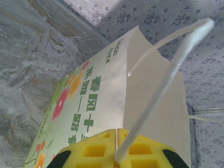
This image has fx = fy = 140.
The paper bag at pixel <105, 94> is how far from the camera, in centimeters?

13.8 cm.

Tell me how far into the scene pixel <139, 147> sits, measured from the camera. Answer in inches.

2.8 in.

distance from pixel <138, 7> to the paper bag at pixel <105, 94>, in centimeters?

36.3 cm.

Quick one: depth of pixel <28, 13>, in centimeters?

34.0 cm.

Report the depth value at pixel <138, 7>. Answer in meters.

0.402 m.

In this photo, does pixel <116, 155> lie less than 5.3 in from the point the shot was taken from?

Yes.

